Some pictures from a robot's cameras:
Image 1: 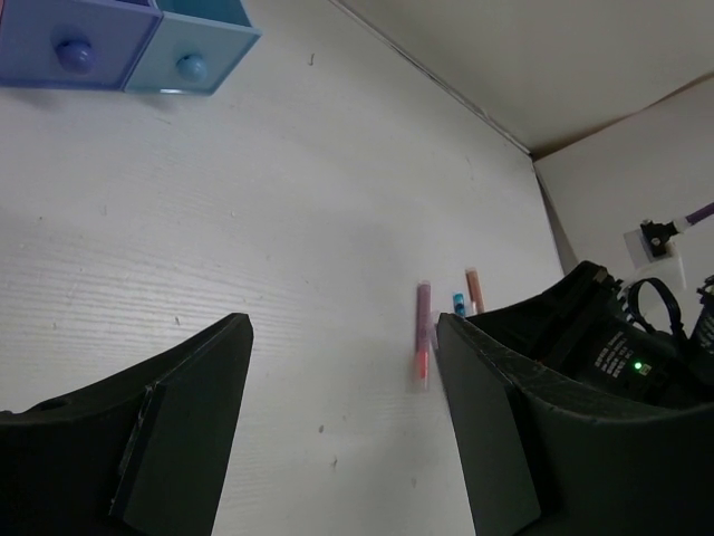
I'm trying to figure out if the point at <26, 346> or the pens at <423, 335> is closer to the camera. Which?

the point at <26, 346>

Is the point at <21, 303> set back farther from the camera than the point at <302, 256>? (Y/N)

N

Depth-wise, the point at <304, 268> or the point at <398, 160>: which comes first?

the point at <304, 268>

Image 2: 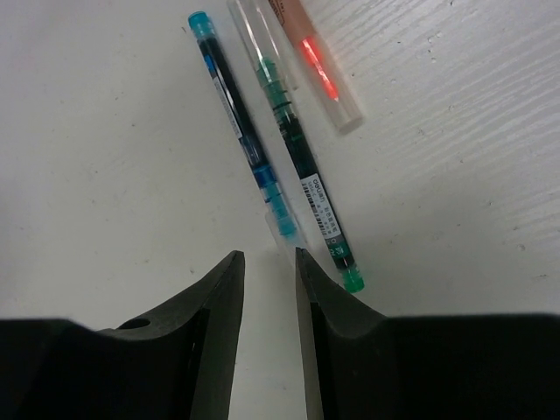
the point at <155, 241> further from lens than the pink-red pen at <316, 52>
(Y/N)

Y

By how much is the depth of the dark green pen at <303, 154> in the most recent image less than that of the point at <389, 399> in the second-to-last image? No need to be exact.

0.23 meters

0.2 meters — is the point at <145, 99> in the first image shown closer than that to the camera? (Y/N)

N

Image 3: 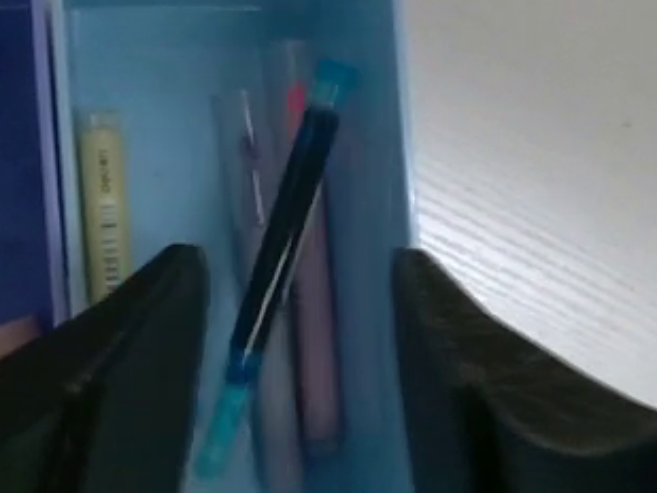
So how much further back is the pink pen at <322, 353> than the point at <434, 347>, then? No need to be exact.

0.15 meters

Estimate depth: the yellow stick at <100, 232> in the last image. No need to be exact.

0.22 meters

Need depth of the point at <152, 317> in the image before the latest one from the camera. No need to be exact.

0.08 meters

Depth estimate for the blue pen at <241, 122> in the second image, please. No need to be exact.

0.16 meters

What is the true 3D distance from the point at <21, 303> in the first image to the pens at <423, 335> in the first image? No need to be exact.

0.32 meters

